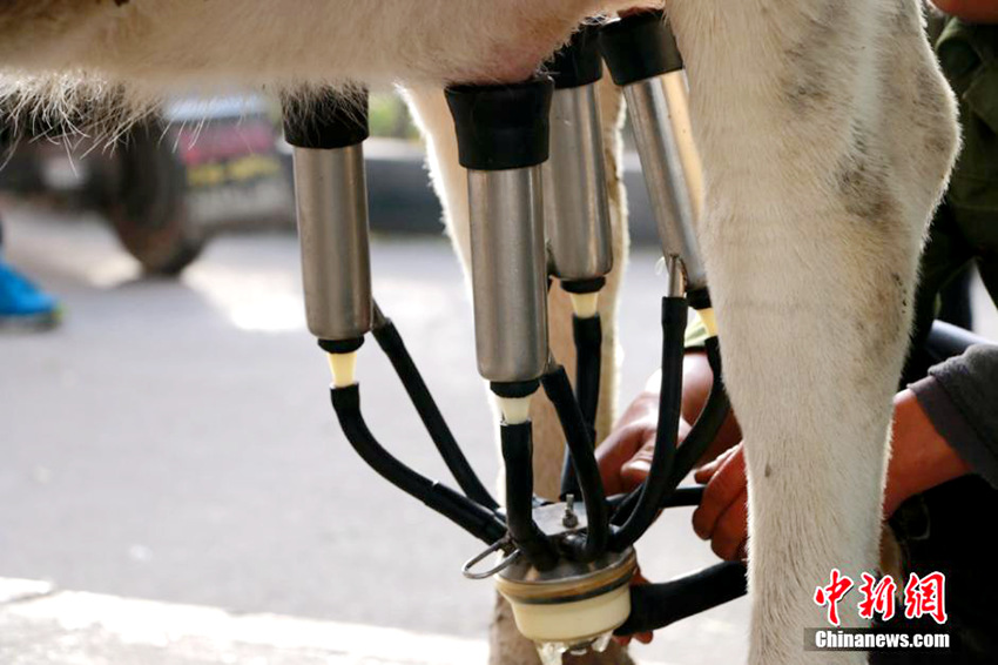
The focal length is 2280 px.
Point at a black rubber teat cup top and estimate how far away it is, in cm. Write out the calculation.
Position in the image: (501, 123)
Edges: (457, 132), (547, 114)
Size in pixels = √((547 − 457)² + (132 − 114)²) = 92 px
True size ≈ 5.3 cm
Distance = focal length × true size / size in pixels = 2280 × 5.3 / 92 = 131.3 cm
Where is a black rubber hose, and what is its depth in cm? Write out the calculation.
Position in the image: (663, 430)
Edges: (633, 543), (685, 299)
Size in pixels = √((685 − 633)² + (543 − 299)²) = 249 px
True size ≈ 15.3 cm
Distance = focal length × true size / size in pixels = 2280 × 15.3 / 249 = 140.1 cm
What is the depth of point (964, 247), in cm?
167.9
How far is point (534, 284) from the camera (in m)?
1.333
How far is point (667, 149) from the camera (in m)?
1.423
